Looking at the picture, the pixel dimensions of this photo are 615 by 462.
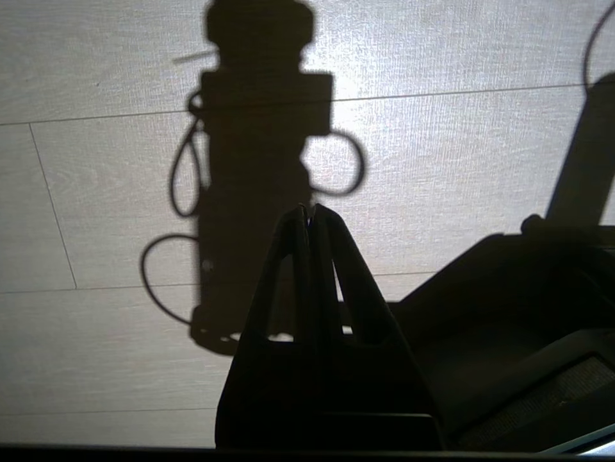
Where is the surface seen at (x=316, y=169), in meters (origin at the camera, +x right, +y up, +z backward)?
(0.008, 0.064, -0.442)

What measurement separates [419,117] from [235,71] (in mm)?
187

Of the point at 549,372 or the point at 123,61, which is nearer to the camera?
the point at 549,372

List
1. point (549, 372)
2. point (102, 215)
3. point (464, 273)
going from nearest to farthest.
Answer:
point (549, 372)
point (102, 215)
point (464, 273)

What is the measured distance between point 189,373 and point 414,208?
13.73 inches

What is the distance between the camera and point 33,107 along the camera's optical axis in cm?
39.9

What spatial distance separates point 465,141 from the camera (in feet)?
1.441

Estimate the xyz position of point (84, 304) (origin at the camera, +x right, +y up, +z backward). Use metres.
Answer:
(-0.273, -0.090, -0.489)

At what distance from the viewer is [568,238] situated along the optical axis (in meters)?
0.486

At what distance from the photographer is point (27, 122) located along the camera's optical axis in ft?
1.327

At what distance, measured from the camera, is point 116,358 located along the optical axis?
0.522 m

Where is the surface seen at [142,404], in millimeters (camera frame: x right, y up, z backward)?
(-227, -238, -554)

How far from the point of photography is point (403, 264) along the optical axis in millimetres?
488

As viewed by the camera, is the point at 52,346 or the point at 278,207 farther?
the point at 52,346

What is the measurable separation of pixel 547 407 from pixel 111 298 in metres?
0.445

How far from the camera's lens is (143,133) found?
415mm

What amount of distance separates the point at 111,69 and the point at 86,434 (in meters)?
0.505

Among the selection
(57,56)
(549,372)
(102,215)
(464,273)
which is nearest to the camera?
(549,372)

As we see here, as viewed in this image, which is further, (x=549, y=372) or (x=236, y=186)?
(x=236, y=186)

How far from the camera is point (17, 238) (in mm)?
452

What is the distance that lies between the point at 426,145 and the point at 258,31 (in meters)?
0.200

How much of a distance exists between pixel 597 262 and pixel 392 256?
19.2 centimetres

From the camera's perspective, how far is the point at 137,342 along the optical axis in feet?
1.683
